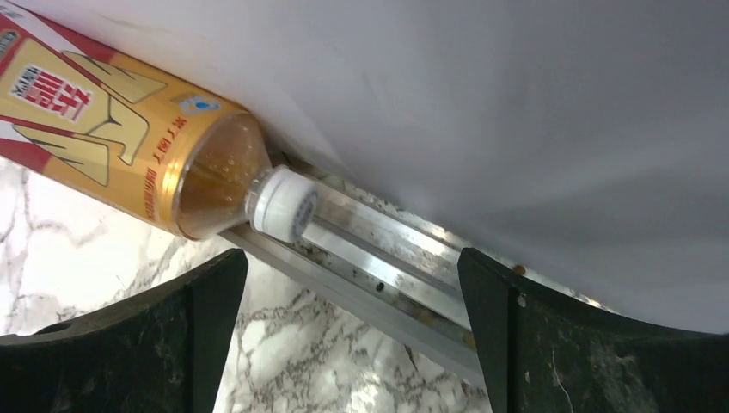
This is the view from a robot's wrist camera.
**After turning the image a quarter turn counterclockwise, would the white cap at x=290, y=194 sit below or above the yellow-orange bottle at x=113, y=126?**
Above

**For a person standing opposite the camera and facing it, which side of the white cap at x=290, y=194 is the yellow-orange bottle at x=113, y=126 on from their point of view, left or right?**
Right

**With a dark bar growing down from the image's top, would the white cap at x=290, y=194 stay uncovered longer than the yellow-orange bottle at x=113, y=126?**
Yes

